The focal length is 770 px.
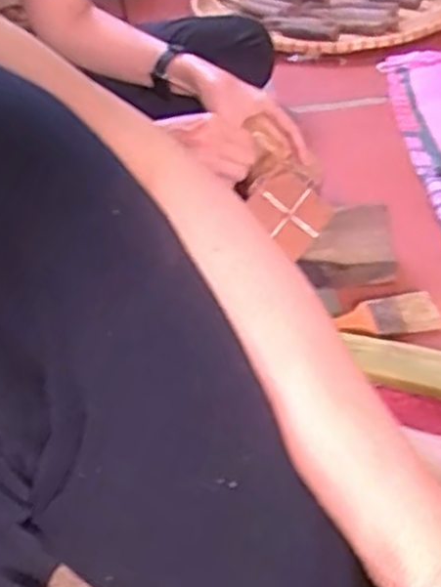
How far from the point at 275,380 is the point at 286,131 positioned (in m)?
0.542

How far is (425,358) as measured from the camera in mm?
644

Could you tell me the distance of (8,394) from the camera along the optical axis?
210mm

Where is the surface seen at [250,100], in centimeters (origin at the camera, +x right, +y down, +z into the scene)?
(3.3, -21.0, 81.6)

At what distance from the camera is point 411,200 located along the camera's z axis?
0.842 meters

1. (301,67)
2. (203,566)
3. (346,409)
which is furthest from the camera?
(301,67)

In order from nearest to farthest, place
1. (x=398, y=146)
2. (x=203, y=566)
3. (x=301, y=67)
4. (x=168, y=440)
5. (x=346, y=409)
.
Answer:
(x=168, y=440) < (x=203, y=566) < (x=346, y=409) < (x=398, y=146) < (x=301, y=67)

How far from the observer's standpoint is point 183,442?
0.256m

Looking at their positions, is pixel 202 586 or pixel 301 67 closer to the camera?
pixel 202 586

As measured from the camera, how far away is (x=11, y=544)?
0.838 feet

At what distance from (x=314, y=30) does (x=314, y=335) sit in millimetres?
967

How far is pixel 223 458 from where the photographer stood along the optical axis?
10.58 inches

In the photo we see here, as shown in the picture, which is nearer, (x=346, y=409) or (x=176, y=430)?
(x=176, y=430)

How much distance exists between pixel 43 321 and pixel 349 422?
0.153m

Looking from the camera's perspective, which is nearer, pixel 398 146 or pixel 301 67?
pixel 398 146

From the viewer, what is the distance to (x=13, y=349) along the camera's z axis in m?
0.205

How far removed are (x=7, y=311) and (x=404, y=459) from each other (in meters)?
0.184

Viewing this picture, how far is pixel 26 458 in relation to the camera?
0.224 meters

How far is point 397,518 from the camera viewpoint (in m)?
0.303

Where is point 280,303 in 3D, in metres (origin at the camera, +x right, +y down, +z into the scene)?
(0.025, 0.004, 0.314)

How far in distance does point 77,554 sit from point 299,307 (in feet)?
0.410

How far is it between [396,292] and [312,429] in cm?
45.7

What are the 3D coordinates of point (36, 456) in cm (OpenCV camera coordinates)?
(-5.2, 4.6, 22.5)
